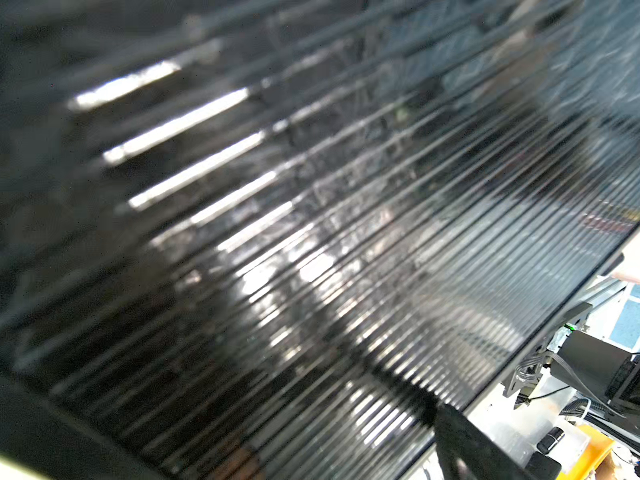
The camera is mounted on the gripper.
The picture puts the spot at column 566, row 341 at a depth of 34 centimetres.
In the depth comparison of the spot at column 439, row 415 and the spot at column 507, row 363, the closer one is the spot at column 439, row 415.
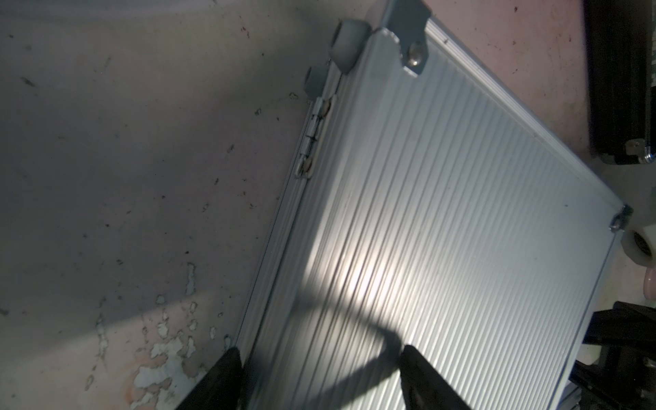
The picture puts the spot at column 98, row 257 at a depth of 10 centimetres.
In the depth comparison of the spot at column 567, row 99 and the spot at column 84, row 141, the closer one is the spot at column 84, row 141.
